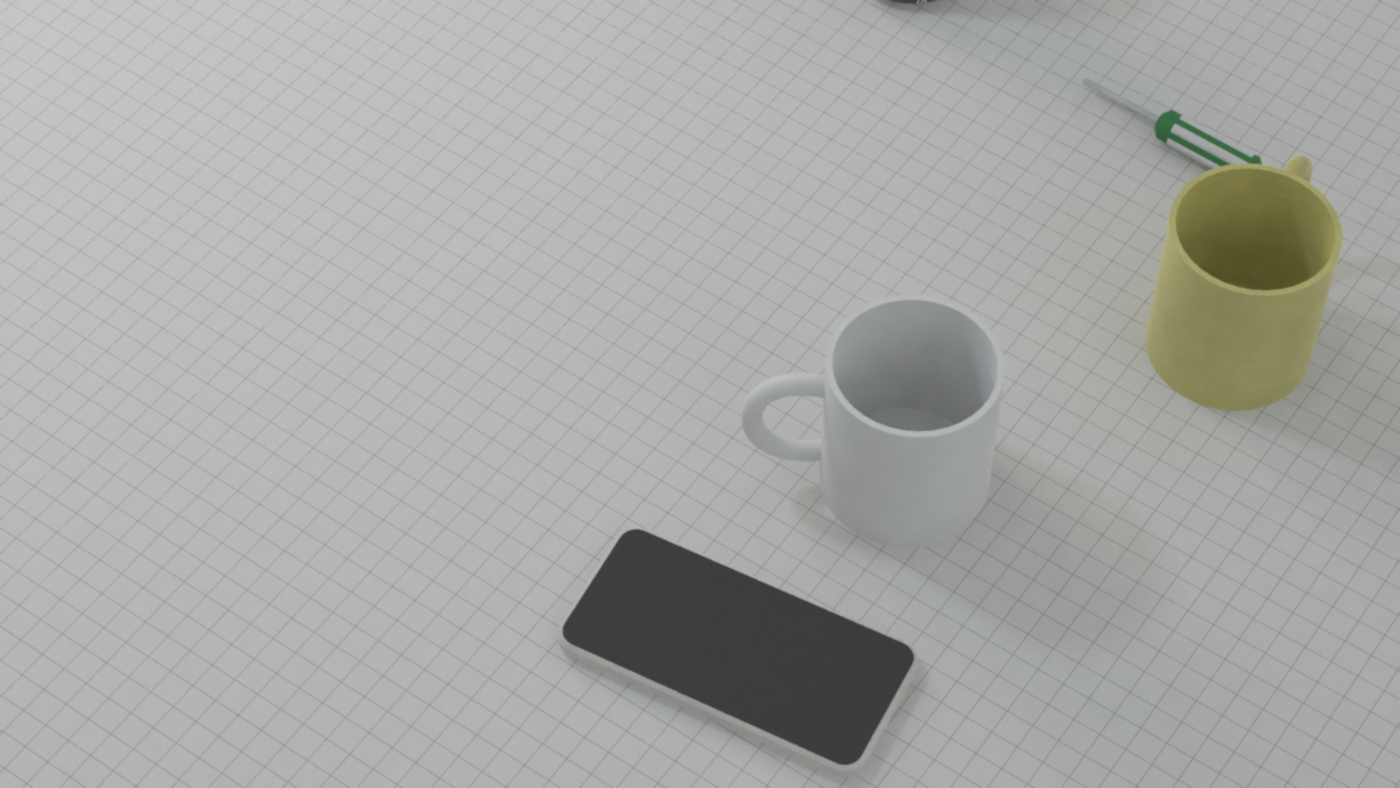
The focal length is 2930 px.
From the viewpoint of this shot, is the mug at (1251, 250) under 0.9 meters away?
No.
i need the depth for the surface at (915, 423)
Give it in m. Digits only.
1.37
Depth reading at the surface at (457, 31) in m? Digits only.
1.53
Checking: how far is the mug at (1251, 250) from the screwdriver at (1186, 134) in m? Digits only.
0.09
What's the range from the camera to the screwdriver at (1186, 134) in m? Digits only.
1.46
How far from the camera would you say the surface at (277, 732) is in m? Digits only.
1.27
